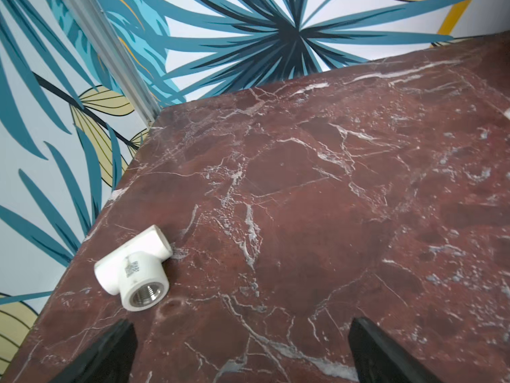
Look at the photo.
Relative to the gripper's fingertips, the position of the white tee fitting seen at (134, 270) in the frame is higher.
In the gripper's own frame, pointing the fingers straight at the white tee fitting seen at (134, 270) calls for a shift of 90 millimetres to the left and 48 millimetres down.
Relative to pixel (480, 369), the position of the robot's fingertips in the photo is higher.
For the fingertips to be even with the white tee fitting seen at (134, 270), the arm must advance 81 millimetres.
